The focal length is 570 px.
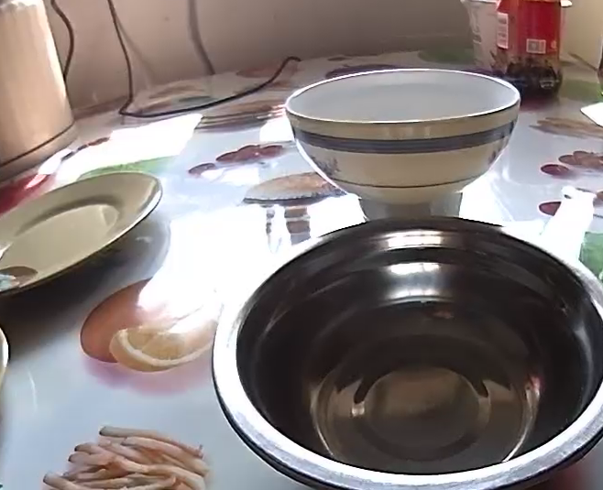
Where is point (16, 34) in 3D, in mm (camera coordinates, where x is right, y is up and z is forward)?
(-281, 225, 483)

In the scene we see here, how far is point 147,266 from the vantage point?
0.301 meters

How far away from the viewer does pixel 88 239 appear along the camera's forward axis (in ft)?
1.085

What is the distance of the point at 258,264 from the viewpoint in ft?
0.924

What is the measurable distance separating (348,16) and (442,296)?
1.928 feet

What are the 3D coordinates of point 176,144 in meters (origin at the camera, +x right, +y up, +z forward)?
(-0.107, 0.090, 0.474)

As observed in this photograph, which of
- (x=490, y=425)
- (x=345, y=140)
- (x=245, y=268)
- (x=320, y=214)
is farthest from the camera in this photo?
(x=320, y=214)

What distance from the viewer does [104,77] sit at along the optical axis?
0.752 m

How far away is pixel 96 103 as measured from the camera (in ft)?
2.344

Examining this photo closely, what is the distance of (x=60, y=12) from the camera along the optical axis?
2.333 ft

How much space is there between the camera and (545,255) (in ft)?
0.615

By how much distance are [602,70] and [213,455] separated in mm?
636

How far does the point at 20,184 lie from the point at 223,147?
0.674 feet

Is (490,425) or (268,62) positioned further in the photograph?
(268,62)

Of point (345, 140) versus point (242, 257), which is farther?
point (242, 257)

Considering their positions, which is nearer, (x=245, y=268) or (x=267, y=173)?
(x=245, y=268)

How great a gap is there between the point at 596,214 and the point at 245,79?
0.472 m

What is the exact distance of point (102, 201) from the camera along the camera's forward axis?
0.372 m

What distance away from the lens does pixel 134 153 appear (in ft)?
1.567

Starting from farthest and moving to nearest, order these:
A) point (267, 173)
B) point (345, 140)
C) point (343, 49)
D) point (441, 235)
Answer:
point (343, 49)
point (267, 173)
point (345, 140)
point (441, 235)

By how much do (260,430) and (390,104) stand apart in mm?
212

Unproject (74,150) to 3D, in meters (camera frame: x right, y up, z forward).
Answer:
(-0.228, 0.105, 0.536)

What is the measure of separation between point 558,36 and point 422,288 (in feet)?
1.219
